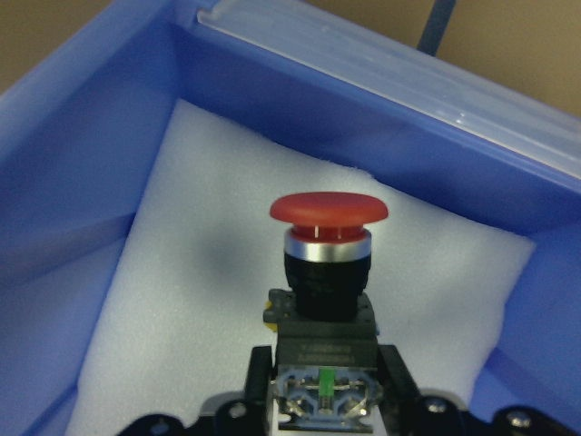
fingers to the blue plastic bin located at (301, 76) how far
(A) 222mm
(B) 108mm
B
